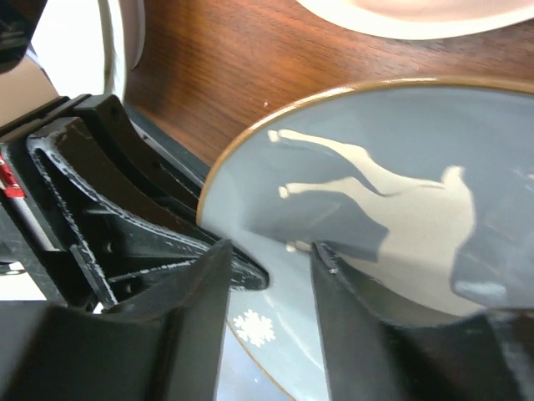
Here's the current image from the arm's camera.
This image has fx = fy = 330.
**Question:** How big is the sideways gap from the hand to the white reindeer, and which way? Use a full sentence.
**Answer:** The side offset from the fingertips to the white reindeer works out to 6.3 centimeters right.

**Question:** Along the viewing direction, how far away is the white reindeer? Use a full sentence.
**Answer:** From the lens, the white reindeer is about 13.0 centimeters away.

